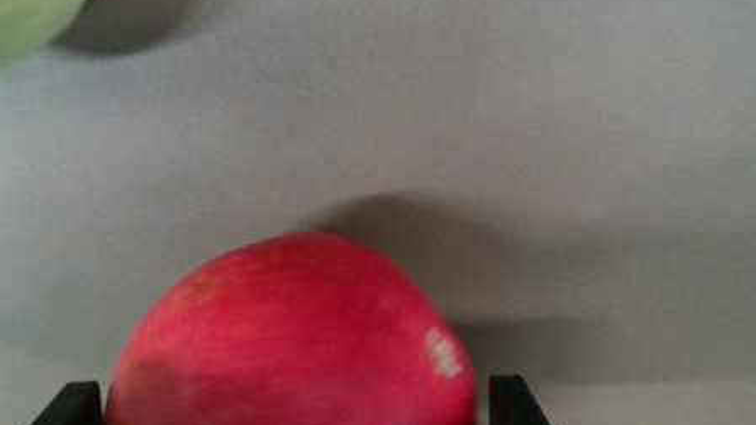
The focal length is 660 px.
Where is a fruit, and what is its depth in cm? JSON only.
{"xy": [290, 417], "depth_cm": 11.1}
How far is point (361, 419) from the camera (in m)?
0.112
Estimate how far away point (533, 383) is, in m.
0.171
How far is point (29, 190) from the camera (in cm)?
17.9
